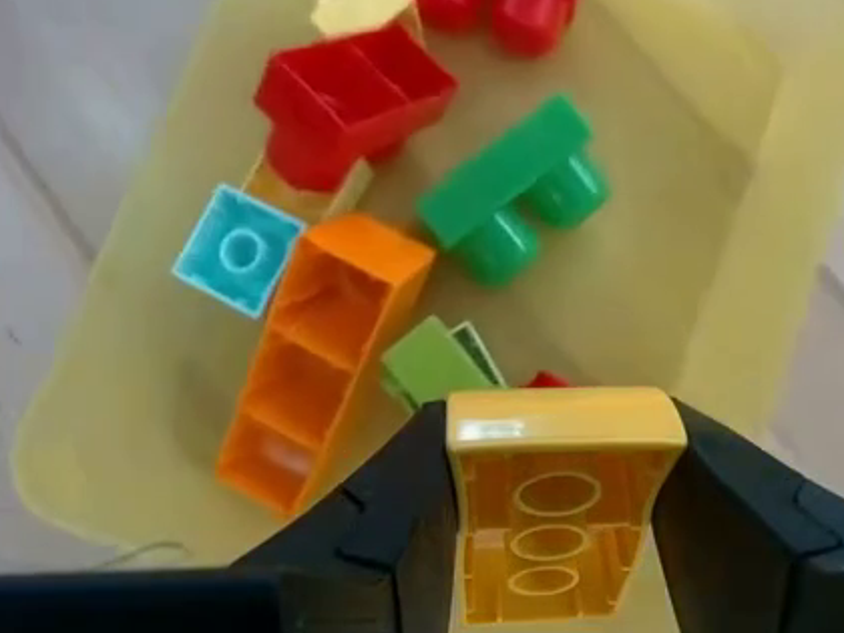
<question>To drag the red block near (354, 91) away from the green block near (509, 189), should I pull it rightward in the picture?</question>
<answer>No.</answer>
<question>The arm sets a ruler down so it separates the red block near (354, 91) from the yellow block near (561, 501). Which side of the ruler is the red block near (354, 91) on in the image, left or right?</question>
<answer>Left.</answer>
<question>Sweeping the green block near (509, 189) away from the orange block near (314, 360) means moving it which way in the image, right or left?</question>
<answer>Right.</answer>
